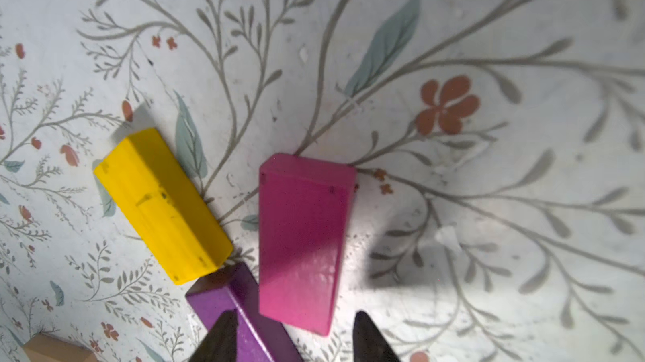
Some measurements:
Next: overall length of the yellow wooden block near <141, 175>. Give it in cm. A rough figure will do. Answer in JSON. -> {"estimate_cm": 6}
distance from camera to the magenta block near <307, 188>? Give it in cm. A rough figure will do. Answer in JSON. -> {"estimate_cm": 8}
Looking at this photo, what's the depth of the yellow wooden block near <141, 175>? Give it in cm. A rough figure will do. Answer in JSON. -> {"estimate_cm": 10}
how far the yellow wooden block near <141, 175> from the magenta block near <307, 188>
Give it in cm. A rough figure will do. Answer in JSON. -> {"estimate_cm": 7}
Does the yellow wooden block near <141, 175> have a width larger than 5 centimeters? Answer in JSON. -> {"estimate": false}
